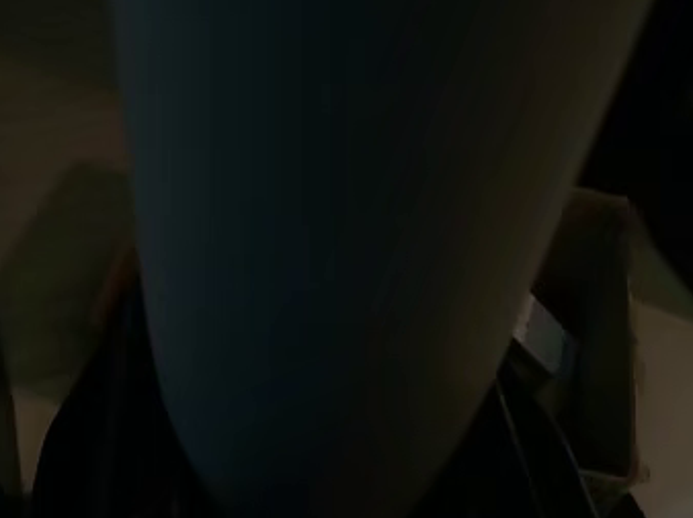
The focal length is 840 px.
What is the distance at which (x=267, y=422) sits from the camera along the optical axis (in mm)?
62

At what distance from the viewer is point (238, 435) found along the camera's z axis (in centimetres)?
6.4

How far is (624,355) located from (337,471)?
0.724 metres

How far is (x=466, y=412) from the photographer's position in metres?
0.069

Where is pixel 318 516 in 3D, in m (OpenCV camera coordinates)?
(-0.002, 0.021, 0.070)

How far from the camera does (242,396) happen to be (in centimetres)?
6.1

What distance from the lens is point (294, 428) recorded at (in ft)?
0.203

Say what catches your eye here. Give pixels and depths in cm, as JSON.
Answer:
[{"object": "pale grey cylinder", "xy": [339, 160], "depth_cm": 5.2}]

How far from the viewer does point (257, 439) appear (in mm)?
63

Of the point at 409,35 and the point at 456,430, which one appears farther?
the point at 456,430

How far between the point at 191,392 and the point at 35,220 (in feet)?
3.055

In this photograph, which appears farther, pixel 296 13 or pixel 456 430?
pixel 456 430

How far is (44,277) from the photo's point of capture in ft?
2.885

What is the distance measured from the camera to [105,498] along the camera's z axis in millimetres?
64

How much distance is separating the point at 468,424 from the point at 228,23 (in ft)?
0.129

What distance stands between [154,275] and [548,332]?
80.9 centimetres

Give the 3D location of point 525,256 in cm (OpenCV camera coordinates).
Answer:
(1.3, 0.0, 6.2)
